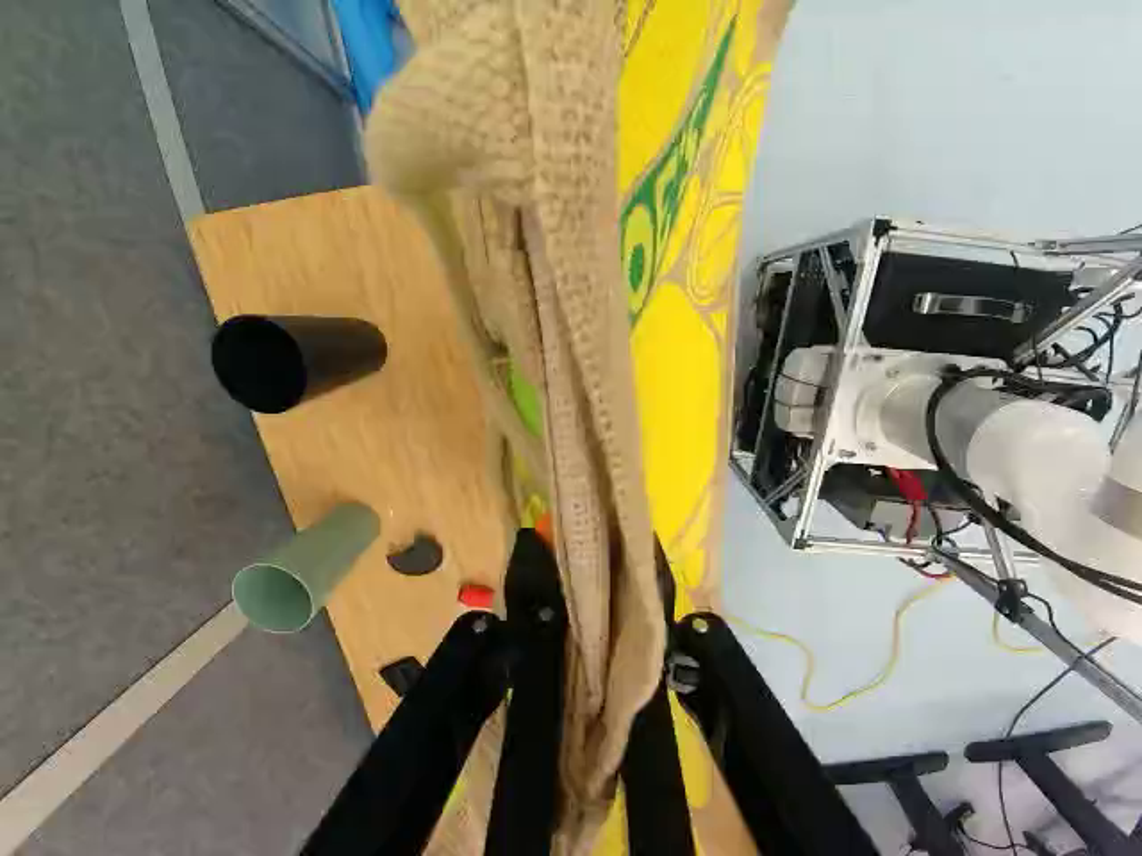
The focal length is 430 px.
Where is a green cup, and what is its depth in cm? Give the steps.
Pixel: (279, 589)
Edge pixels: (293, 539), (329, 595)
Size in the image = √((329 - 293)² + (595 - 539)²) = 67 px
Physical size ≈ 7.6 cm
Depth = focal length · physical size / size in the image = 430 · 7.6 / 67 = 48.8 cm
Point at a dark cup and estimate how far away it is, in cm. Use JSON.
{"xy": [275, 361], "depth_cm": 44.1}
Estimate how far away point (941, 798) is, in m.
1.740
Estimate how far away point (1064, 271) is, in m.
0.669
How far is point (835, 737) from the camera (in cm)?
166.6
